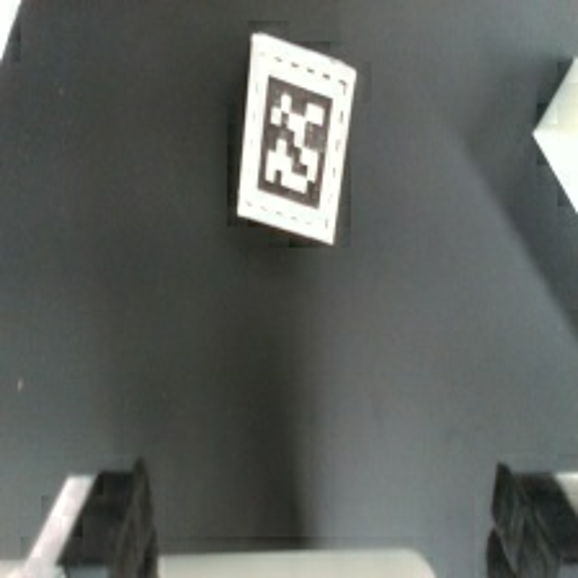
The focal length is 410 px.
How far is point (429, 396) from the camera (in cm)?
17.4
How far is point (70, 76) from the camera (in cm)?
14.7
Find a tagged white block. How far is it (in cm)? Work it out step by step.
Location: (298, 114)
Opposite edges: (246, 131), (343, 144)
Size in the image = √((343 - 246)² + (144 - 131)²) = 98 px
True size ≈ 3.0 cm
Distance from the camera = focal length × true size / size in the image = 410 × 3.0 / 98 = 12.6 cm
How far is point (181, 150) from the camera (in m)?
0.15
